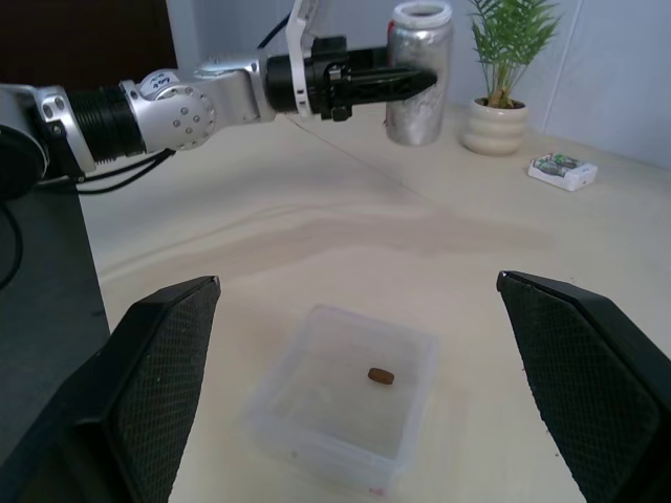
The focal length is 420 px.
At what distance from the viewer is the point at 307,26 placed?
325 mm

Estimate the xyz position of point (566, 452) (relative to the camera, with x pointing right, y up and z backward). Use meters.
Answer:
(0.044, -0.037, -0.075)

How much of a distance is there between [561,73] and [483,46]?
188 millimetres

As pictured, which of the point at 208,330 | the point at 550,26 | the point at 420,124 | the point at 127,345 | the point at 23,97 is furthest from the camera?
the point at 550,26

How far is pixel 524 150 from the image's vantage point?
27.76 inches

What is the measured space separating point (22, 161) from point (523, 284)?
32.7cm

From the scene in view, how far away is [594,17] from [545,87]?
0.13 m

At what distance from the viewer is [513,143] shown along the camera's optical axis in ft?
2.20

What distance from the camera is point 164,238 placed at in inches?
18.12

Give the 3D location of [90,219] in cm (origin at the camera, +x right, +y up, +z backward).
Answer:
(-28.3, 3.5, -49.2)

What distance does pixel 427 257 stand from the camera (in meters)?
0.44

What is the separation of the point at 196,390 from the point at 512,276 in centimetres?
7.7

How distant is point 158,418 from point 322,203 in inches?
18.49

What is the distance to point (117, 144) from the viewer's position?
1.077ft

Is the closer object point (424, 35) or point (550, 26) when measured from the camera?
point (424, 35)

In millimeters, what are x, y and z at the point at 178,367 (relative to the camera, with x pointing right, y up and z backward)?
(-27, -22, -76)

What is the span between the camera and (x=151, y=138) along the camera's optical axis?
1.104 ft

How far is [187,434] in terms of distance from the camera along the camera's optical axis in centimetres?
8.0

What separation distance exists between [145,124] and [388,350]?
0.26 m

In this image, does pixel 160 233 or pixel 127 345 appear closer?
pixel 127 345

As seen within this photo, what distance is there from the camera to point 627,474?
0.198 ft

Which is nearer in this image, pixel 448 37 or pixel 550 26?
pixel 448 37

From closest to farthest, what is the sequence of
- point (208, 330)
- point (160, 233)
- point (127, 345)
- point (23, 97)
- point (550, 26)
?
point (127, 345)
point (208, 330)
point (23, 97)
point (160, 233)
point (550, 26)
